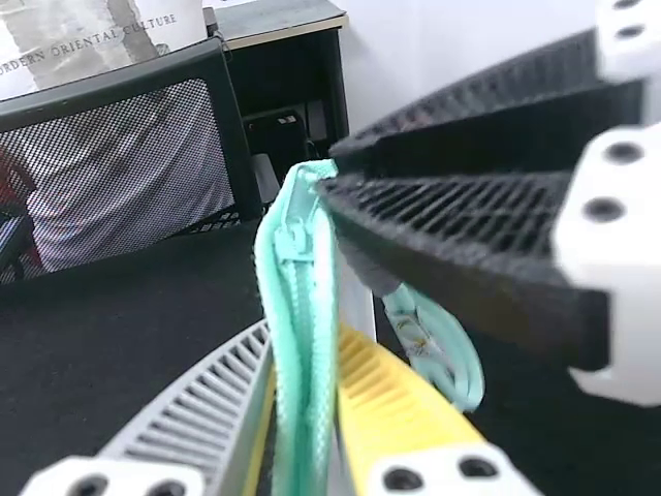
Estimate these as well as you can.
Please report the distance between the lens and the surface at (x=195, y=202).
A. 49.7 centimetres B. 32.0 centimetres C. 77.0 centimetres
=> C
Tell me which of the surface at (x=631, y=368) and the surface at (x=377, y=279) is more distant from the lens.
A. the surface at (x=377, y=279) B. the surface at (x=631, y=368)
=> A
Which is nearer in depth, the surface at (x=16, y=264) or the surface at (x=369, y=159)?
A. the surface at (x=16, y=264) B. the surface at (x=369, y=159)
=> B
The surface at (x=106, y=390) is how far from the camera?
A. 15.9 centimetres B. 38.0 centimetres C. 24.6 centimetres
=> B
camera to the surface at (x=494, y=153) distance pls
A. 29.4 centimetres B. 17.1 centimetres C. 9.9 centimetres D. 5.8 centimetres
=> C
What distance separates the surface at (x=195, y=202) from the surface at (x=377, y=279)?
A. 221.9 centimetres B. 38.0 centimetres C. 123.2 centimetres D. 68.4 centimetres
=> D
